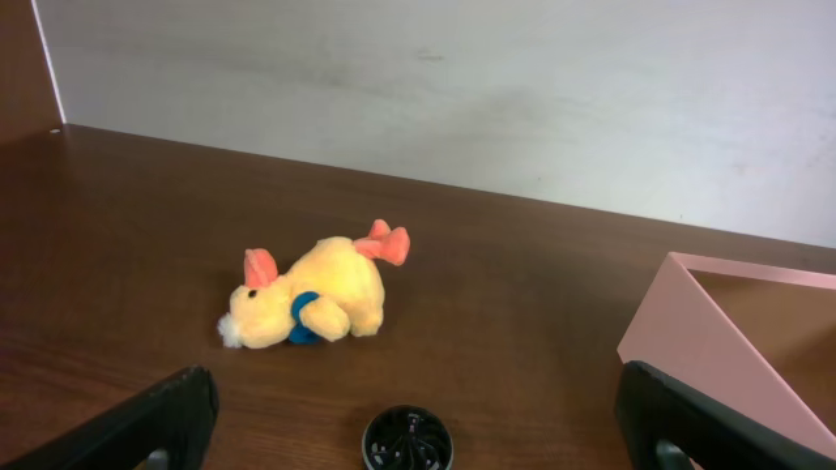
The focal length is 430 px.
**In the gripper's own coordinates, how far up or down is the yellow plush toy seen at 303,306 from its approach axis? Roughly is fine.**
10 centimeters down

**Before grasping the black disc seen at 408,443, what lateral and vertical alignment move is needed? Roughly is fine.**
1 centimeter left, then 14 centimeters down

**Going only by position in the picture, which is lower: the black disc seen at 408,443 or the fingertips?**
the black disc seen at 408,443

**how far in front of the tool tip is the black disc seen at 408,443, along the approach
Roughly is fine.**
9 centimeters

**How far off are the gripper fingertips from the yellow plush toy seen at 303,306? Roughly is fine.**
22 centimeters

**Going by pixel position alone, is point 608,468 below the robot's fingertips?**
yes

